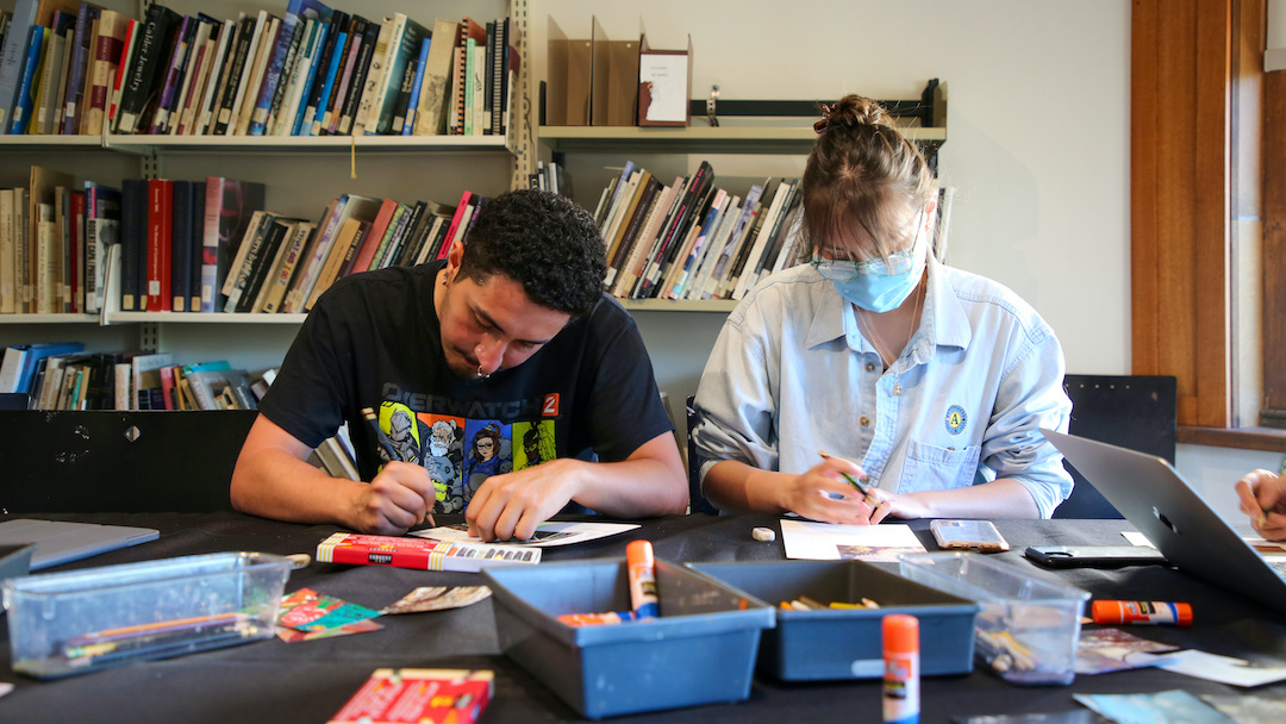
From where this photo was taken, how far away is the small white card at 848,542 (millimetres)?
Approx. 1233 millimetres.
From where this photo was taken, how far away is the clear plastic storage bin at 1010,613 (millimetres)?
Approx. 871 millimetres.
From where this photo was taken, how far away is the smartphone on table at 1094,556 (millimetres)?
Approx. 1172 millimetres.
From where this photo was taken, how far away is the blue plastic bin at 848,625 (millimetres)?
Approx. 838 millimetres.
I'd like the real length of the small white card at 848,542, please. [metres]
Approx. 0.166 metres.
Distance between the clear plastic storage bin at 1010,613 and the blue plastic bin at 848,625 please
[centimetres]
Approx. 14.4 centimetres.
